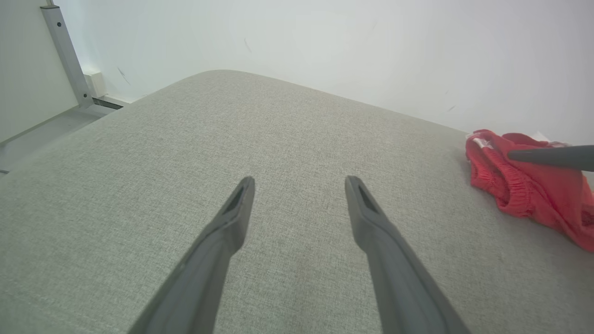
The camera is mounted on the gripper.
From where the picture was taken, the spot at pixel (472, 97) is about 22.5 inches away.
The spot at pixel (224, 317) has a depth from the camera of 6.3 inches.
In the real scene, the metal post at (65, 56) and the spot at pixel (224, 317) are separated by 35.8 inches, point to point.
The distance from the camera to the spot at pixel (63, 36) is 23.5 inches.
Along the camera's viewing axis, the metal post at (65, 56) is 24.3 inches out.
From where the picture was taken, the spot at pixel (466, 164) is about 12.6 inches away.
